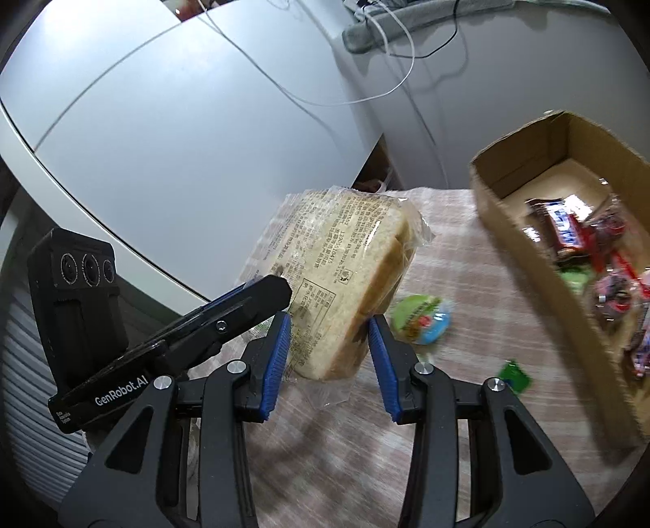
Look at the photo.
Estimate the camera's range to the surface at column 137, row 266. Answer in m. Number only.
0.262
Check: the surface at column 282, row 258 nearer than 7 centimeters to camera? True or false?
false
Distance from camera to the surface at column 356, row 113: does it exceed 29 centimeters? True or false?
true
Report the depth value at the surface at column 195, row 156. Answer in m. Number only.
0.307
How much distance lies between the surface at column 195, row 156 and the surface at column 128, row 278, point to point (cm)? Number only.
19.5
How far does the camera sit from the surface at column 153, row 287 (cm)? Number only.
28.1
